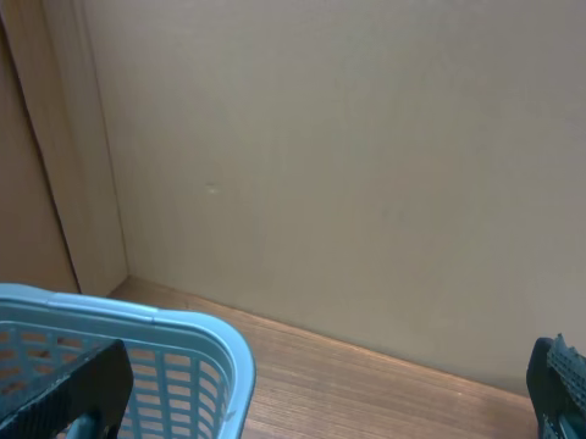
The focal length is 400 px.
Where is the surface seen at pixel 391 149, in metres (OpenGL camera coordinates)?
(0.127, 0.091, -0.502)

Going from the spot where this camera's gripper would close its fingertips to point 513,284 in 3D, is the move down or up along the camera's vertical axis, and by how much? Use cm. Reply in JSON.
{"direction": "down", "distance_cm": 6.1}

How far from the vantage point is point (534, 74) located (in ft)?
1.320

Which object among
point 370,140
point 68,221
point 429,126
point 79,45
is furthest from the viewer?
point 68,221

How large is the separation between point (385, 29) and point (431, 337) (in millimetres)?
480

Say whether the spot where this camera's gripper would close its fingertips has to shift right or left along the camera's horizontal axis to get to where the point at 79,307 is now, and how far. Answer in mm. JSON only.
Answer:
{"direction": "left", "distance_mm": 206}

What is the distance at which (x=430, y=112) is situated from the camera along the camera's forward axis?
461mm

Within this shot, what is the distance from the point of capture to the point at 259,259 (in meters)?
0.679

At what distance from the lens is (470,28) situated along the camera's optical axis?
1.319ft

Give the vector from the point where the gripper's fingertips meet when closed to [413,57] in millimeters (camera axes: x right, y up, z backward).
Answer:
(128, 218, -343)

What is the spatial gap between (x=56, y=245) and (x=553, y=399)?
699 mm

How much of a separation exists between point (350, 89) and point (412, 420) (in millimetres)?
497

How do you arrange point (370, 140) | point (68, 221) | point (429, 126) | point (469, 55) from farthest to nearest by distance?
point (68, 221) → point (370, 140) → point (429, 126) → point (469, 55)

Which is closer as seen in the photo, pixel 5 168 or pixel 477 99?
pixel 477 99

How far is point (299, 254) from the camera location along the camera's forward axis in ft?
2.114

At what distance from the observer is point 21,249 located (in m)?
0.583

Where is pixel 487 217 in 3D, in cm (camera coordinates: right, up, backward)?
(26.0, 0.2, -50.5)

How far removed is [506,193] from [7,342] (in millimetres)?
572

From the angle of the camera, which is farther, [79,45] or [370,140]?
[79,45]

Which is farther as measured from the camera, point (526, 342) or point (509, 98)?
point (526, 342)

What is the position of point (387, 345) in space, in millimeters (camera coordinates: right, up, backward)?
(168, -224, -688)

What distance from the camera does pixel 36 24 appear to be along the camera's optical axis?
0.525 meters

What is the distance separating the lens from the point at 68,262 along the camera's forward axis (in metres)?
0.672

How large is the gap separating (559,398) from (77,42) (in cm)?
66.2

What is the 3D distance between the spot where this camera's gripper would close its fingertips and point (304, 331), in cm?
65.9

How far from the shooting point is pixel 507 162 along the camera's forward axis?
0.459 metres

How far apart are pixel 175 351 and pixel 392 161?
0.338m
